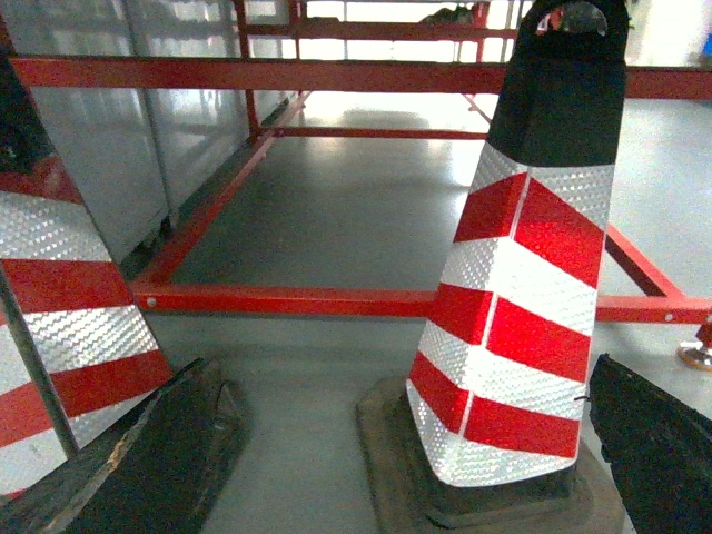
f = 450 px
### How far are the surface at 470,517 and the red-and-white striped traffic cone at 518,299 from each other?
0.323 m

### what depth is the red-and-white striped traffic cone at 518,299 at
0.474 m

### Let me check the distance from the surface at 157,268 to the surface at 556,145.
0.824 m

